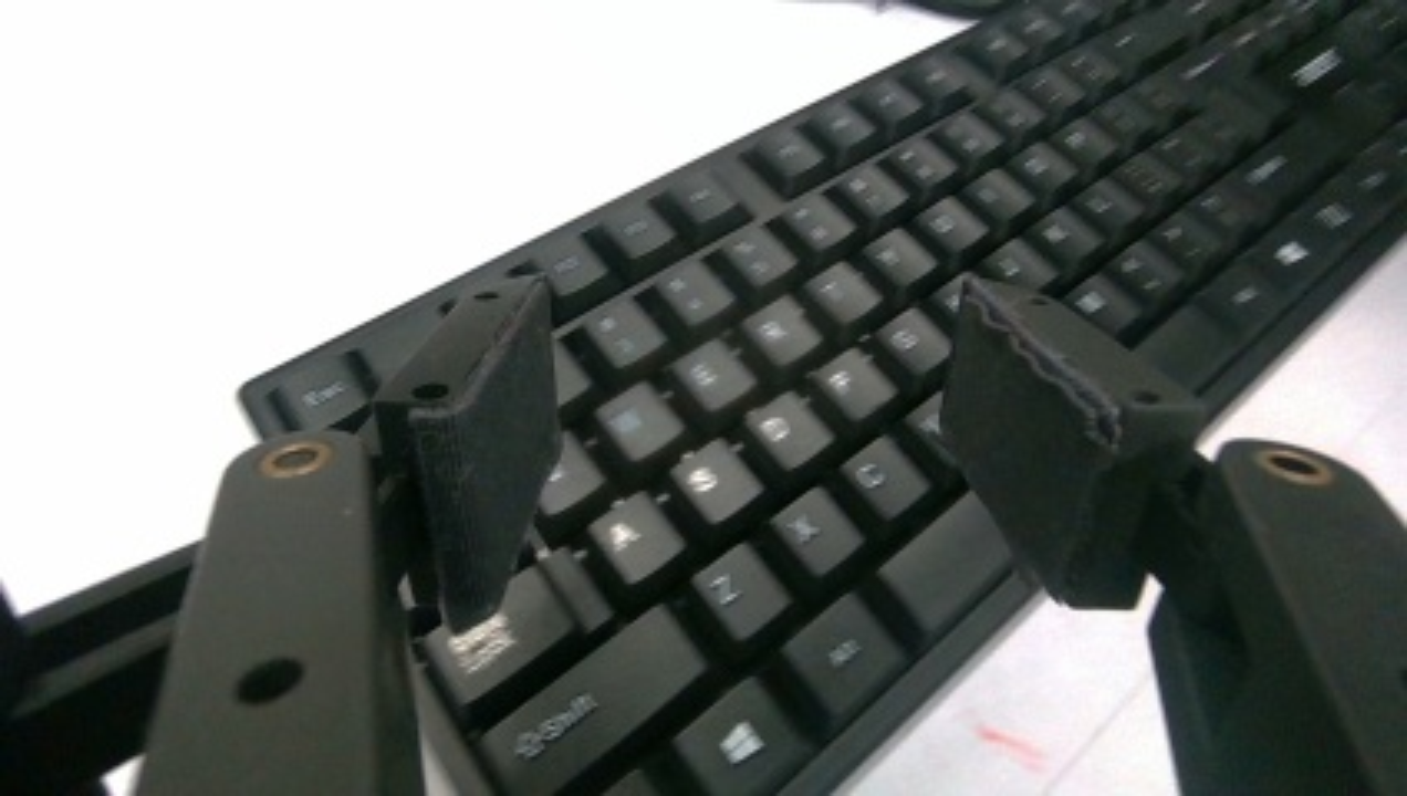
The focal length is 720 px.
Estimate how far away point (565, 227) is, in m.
0.170
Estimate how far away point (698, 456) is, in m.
0.142
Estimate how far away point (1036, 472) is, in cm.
8.7
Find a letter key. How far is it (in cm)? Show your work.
Pixel: (715, 482)
Edge pixels: (695, 452), (737, 508)
Span in the image = sqrt((737 - 695)**2 + (508 - 452)**2) = 70 px
True span ~ 1.4 cm
Depth = focal length * true span / span in the image = 720 * 1.4 / 70 = 14.4 cm
